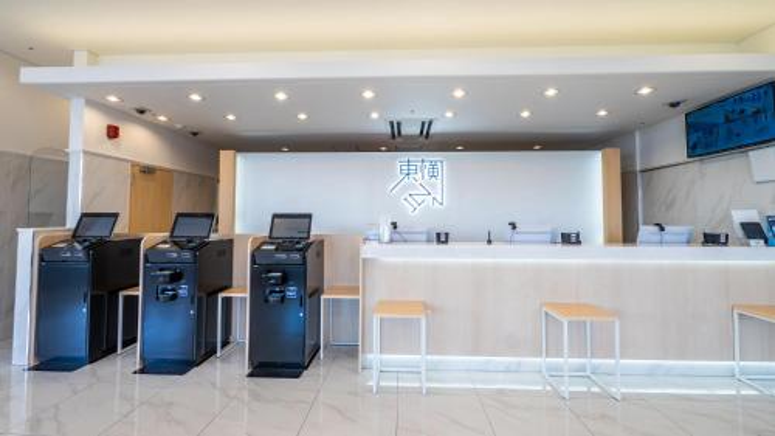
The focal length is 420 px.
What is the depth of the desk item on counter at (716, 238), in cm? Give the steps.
Edges: (702, 238), (728, 239)
Real size ≈ 26.1 cm
Size in the image = √((728 − 702)² + (239 − 238)²) = 26 px
Distance = focal length × real size ÷ size in the image = 420 × 26.1 ÷ 26 = 421.6 cm
